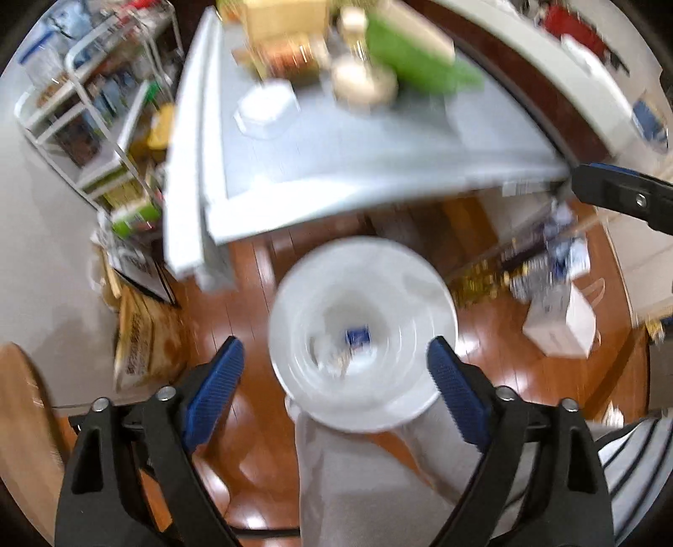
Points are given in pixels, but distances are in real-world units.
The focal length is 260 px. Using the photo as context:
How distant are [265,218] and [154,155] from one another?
2.814ft

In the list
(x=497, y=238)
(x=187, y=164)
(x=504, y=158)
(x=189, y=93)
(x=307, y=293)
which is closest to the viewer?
(x=187, y=164)

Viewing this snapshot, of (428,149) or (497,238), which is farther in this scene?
(497,238)

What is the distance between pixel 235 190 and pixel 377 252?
28.9 centimetres

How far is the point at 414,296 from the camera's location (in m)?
0.44

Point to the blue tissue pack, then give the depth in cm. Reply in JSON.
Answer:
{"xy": [358, 337], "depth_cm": 52.6}

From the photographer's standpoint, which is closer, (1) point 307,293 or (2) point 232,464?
(1) point 307,293

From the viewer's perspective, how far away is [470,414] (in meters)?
0.07

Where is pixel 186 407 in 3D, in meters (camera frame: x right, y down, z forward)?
(-0.044, 0.040, 0.061)

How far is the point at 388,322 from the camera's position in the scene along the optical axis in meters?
0.54

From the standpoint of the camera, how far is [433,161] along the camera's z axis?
6.47 inches

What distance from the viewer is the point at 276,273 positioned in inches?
34.77

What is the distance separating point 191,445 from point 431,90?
25.6 centimetres

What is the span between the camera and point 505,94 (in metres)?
0.23

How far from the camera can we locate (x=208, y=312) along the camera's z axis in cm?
81.8

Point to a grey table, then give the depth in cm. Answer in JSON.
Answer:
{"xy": [379, 160], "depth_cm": 16.0}

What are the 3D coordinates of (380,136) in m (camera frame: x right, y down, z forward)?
(0.034, -0.101, 0.168)

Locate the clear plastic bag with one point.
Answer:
(332,362)

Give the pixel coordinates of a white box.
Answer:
(560,324)

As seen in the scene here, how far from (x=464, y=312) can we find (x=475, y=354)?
0.18m

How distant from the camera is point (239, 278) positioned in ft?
2.84

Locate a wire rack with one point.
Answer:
[84, 110]

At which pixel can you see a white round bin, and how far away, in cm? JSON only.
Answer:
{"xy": [438, 290], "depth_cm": 38.3}
